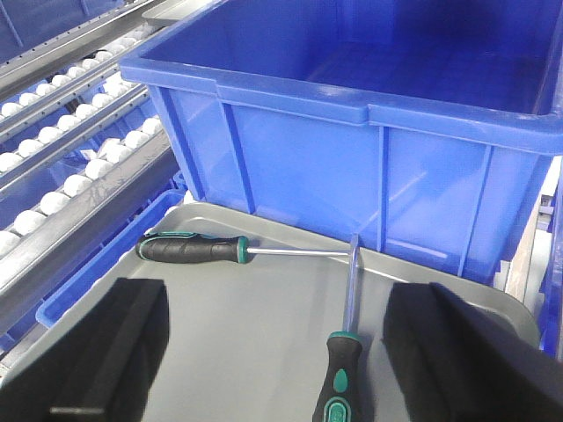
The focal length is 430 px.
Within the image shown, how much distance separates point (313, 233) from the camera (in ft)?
1.341

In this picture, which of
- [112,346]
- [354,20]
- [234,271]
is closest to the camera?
[112,346]

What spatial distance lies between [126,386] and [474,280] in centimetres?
33.1

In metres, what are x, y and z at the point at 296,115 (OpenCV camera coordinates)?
(0.012, -0.061, 0.330)

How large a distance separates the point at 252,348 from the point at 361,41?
1.863ft

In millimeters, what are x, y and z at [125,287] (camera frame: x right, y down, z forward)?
(-36, 22, 103)

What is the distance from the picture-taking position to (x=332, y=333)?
1.056ft

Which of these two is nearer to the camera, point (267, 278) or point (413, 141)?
point (413, 141)

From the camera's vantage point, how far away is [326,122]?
0.320m

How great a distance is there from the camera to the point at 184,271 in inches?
16.30

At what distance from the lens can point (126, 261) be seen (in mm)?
421

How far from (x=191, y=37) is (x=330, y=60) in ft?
1.055

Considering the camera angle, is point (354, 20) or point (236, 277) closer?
point (236, 277)

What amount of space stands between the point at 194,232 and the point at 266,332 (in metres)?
0.147

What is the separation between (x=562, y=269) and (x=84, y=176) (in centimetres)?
53.6

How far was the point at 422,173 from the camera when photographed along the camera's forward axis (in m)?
0.309

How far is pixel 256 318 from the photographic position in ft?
1.192

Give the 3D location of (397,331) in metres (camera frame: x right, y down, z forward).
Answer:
(0.027, 0.032, 0.103)

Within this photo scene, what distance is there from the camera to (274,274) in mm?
395

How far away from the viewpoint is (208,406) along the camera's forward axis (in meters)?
0.316

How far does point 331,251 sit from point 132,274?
19.1 centimetres

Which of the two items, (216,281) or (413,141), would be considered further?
(216,281)

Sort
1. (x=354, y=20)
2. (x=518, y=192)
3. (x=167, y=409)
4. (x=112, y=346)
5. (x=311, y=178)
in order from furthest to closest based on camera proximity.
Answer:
(x=354, y=20) → (x=311, y=178) → (x=167, y=409) → (x=518, y=192) → (x=112, y=346)
